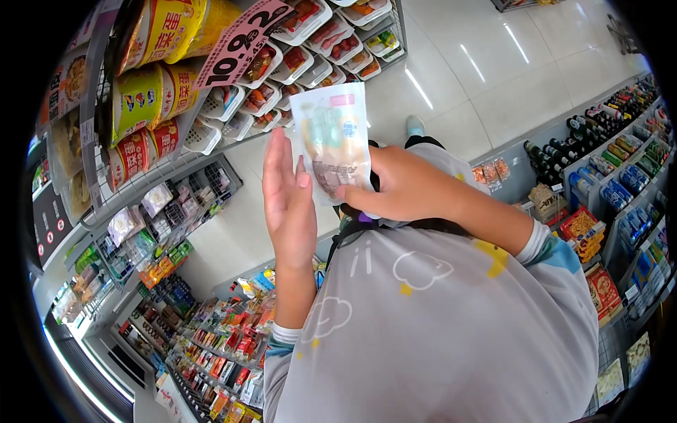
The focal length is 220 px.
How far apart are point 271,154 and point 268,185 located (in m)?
0.03

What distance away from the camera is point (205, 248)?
2.31 metres

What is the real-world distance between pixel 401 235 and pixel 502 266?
0.14 meters

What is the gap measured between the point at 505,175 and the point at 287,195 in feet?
4.12

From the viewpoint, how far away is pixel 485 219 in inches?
8.92

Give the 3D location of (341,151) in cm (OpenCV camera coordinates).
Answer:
(-1.4, -6.7, 23.2)

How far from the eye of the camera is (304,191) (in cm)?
21.8

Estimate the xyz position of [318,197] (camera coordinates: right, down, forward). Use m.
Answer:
(-0.054, -0.023, 0.321)

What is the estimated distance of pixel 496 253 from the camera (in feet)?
0.76

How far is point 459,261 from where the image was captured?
215 millimetres

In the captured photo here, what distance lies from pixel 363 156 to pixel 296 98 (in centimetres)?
11.9

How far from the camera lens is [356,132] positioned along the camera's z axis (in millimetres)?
206

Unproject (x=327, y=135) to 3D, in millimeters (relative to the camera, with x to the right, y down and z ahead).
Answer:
(-32, -88, 237)

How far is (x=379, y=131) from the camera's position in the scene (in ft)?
4.03

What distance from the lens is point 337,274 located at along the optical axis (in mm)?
303

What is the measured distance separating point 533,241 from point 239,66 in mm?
587

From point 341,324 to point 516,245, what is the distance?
0.25m

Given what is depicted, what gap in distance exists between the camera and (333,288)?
0.934 ft
